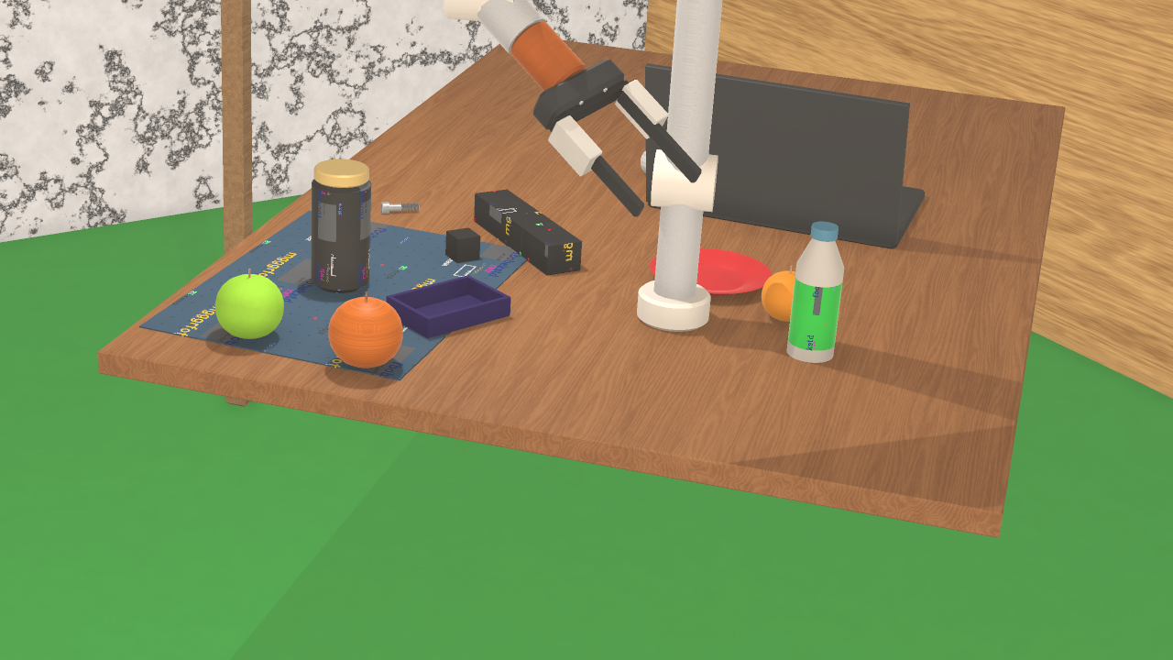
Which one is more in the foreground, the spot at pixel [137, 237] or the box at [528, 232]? box at [528, 232]
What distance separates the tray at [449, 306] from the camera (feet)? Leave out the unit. 7.4
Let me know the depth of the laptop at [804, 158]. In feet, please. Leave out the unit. 8.2
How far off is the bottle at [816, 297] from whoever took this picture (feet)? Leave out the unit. 7.0
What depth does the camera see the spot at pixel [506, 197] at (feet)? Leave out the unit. 8.2
